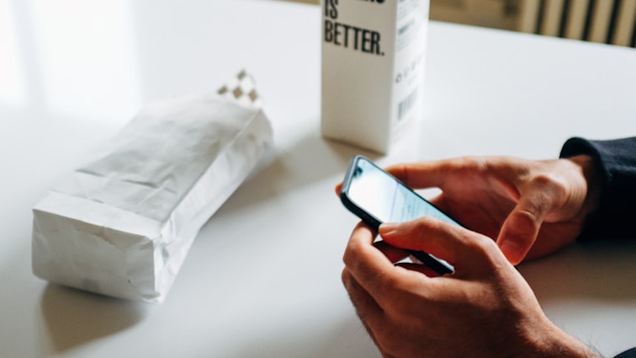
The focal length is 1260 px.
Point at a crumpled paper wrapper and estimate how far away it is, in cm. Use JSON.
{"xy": [151, 194], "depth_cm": 96.2}
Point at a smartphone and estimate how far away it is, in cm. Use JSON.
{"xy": [388, 204], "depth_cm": 94.3}
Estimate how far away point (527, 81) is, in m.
1.167
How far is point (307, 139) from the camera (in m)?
1.120
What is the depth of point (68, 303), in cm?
95.0
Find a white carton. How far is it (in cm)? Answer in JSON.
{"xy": [375, 18], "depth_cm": 101.9}
